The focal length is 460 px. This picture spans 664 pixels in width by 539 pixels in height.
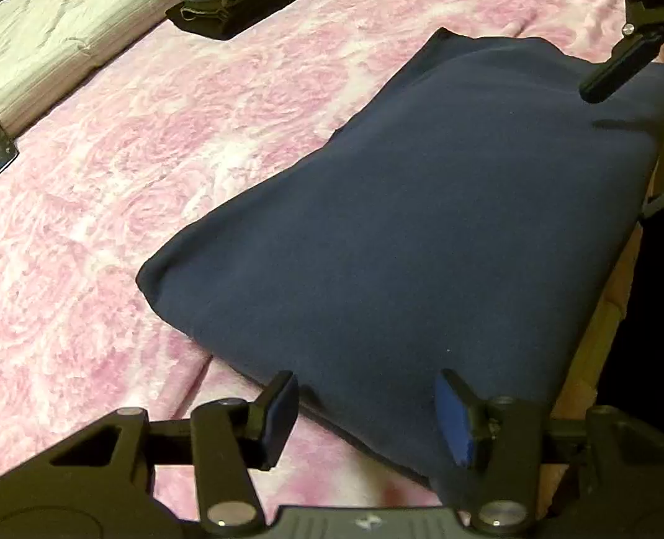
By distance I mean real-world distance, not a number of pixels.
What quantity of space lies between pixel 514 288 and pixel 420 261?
4.1 centimetres

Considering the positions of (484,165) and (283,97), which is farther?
(283,97)

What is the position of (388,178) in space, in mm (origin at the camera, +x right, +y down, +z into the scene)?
(29, -47, 237)

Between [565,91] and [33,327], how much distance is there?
44.8cm

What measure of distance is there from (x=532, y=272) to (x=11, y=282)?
1.519 ft

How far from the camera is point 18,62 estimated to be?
0.780 m

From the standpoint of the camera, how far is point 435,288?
7.03 inches

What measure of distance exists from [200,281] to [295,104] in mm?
265

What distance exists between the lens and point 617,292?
0.675 ft

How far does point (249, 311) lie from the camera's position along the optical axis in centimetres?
20.0

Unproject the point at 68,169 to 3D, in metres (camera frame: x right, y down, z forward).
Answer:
(-0.340, -0.126, 0.515)

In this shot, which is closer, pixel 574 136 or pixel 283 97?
pixel 574 136

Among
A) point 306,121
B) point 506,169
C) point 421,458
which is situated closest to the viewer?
point 421,458

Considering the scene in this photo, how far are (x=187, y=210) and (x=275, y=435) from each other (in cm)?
29.6

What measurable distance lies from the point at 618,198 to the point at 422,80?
190 millimetres

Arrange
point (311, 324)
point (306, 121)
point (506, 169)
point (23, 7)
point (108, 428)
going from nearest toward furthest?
1. point (108, 428)
2. point (311, 324)
3. point (506, 169)
4. point (306, 121)
5. point (23, 7)

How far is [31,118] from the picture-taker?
0.717m

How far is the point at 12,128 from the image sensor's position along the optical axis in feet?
2.251

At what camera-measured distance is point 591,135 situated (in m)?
0.221

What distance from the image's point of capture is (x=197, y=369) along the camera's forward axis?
25.1 centimetres

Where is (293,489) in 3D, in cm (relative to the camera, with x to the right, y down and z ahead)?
(-1.9, 9.8, 19.1)

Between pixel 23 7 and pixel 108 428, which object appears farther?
pixel 23 7

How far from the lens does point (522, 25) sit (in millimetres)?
390
